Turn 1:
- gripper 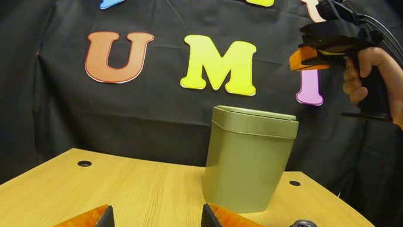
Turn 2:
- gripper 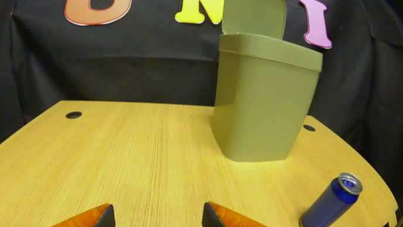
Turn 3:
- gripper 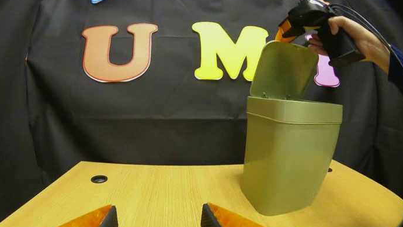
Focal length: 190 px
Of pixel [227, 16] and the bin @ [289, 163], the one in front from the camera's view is the bin @ [289, 163].
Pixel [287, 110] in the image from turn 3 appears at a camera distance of 30.0 cm.
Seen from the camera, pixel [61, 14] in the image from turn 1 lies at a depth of 61.8 cm.
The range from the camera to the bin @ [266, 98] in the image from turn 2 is 31.3 cm.
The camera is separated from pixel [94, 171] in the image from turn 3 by 47.7 cm.
